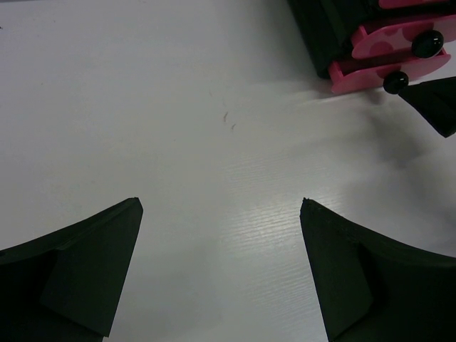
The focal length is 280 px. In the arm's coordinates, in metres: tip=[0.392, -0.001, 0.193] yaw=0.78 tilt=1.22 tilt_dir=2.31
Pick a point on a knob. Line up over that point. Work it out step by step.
Knob: pixel (428, 44)
Spot straight below the gripper: (209, 241)
Error right in the image: about 0.240 m
Error up in the image: about 0.206 m
Image right, in the arm's axes = (cos(yaw), sin(yaw)) = (cos(0.78), sin(0.78)) = (0.711, 0.703)
Image up, in the arm's axes = (-sin(yaw), cos(yaw)) = (-0.703, 0.711)
Move = error right * image right + error up * image up = 0.240 * (0.711, 0.703) + 0.206 * (-0.703, 0.711) = (0.026, 0.315) m
Target = tip + move = (0.392, -0.001) + (0.026, 0.315) = (0.418, 0.314) m
Distance to move = sqrt(0.026^2 + 0.315^2) = 0.316 m
Lined up before moving (within 0.02 m)? 0.316 >= 0.02, so no
